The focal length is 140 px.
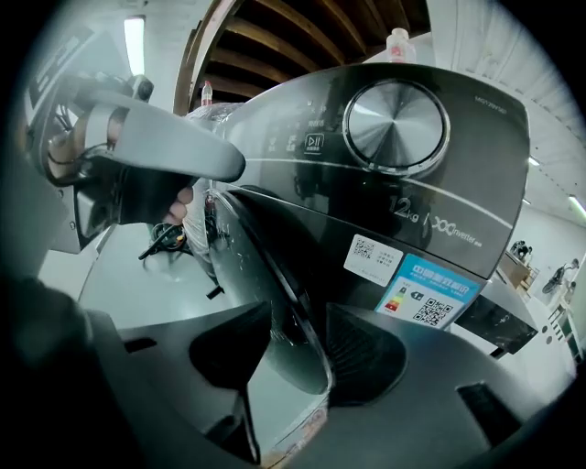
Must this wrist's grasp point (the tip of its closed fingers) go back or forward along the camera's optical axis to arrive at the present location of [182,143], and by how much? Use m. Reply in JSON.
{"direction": "back", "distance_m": 0.051}

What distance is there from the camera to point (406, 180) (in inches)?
2.75

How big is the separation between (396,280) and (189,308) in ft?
3.41

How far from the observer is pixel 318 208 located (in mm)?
119

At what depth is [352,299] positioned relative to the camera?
0.392 ft

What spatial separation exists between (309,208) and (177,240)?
1.51m

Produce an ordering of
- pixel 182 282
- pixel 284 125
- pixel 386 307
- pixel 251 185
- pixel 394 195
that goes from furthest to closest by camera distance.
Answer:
pixel 182 282, pixel 251 185, pixel 284 125, pixel 386 307, pixel 394 195

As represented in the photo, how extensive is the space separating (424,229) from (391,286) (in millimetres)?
50

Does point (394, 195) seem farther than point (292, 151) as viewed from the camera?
No

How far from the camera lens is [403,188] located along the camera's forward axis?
0.07m

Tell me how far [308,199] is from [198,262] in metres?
1.26

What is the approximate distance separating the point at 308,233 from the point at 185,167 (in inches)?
4.32

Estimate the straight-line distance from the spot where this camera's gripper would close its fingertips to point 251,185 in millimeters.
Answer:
154

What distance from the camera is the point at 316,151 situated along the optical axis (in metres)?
0.11

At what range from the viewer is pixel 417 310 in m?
0.08

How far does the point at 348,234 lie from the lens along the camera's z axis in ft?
0.35

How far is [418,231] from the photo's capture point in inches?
2.83

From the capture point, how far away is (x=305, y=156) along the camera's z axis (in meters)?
0.12

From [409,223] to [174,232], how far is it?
1693mm

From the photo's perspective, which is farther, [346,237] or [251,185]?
[251,185]

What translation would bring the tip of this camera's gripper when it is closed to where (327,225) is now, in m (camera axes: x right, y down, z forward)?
(0.034, -0.062, 0.008)

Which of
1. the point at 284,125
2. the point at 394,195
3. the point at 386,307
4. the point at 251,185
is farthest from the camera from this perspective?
the point at 251,185

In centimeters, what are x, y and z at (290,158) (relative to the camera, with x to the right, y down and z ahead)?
(-0.5, -7.7, 12.7)

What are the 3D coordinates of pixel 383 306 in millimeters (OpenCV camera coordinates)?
(75, 60, 100)

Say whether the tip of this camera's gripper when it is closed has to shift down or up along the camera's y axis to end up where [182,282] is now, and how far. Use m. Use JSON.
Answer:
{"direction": "down", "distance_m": 0.292}

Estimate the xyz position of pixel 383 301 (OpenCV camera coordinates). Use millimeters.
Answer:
(73, 55, 99)

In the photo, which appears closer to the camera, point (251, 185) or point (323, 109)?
point (323, 109)
